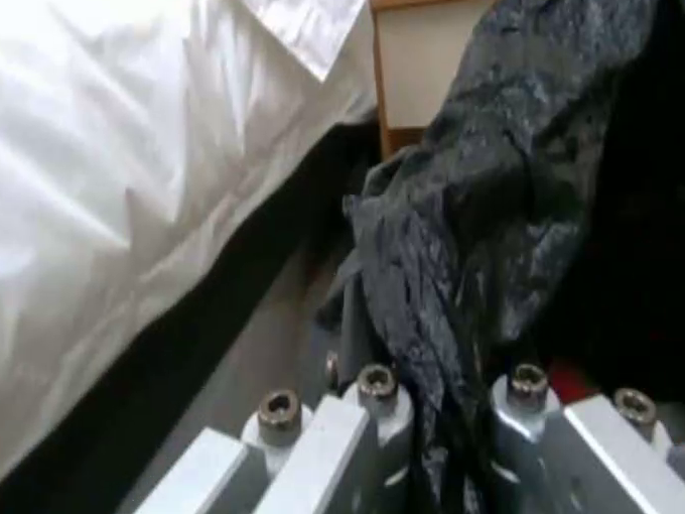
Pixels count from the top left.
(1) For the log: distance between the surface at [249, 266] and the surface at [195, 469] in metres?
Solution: 0.548
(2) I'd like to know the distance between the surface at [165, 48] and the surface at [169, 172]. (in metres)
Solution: 0.085
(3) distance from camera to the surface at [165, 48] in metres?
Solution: 0.439
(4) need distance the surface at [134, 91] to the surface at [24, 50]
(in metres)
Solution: 0.080
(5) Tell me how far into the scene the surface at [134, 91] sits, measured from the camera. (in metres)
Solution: 0.402
